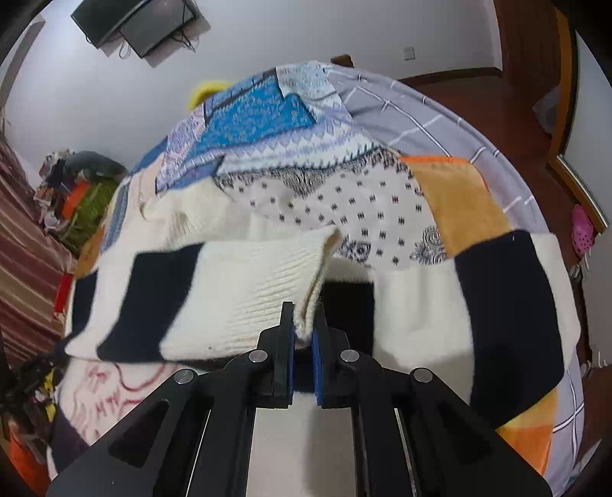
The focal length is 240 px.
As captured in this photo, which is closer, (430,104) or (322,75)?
(430,104)

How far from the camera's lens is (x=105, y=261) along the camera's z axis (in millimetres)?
241

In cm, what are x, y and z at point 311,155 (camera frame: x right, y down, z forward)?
(1.7, -13.1, 29.3)

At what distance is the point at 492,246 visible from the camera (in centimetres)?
14.1

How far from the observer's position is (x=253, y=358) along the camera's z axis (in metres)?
0.08

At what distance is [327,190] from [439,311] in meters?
0.16

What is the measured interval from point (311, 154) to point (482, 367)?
0.30 metres

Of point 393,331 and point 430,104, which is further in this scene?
point 430,104

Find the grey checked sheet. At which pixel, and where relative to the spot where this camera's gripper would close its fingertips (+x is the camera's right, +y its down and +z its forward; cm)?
[402, 99], offset (16.9, -29.1, 17.2)

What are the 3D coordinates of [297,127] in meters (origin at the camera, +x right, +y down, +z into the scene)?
(-0.002, -0.203, 0.339)

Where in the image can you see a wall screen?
[141,23]

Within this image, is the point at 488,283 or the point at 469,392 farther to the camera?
the point at 488,283

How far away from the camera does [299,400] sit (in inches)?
5.10

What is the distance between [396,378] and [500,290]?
137mm

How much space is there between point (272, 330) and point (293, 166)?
22.6cm

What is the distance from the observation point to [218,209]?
228 mm

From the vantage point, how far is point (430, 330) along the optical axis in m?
0.16

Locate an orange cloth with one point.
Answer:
[459, 202]

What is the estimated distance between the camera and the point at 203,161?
326mm

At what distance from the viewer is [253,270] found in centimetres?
14.9
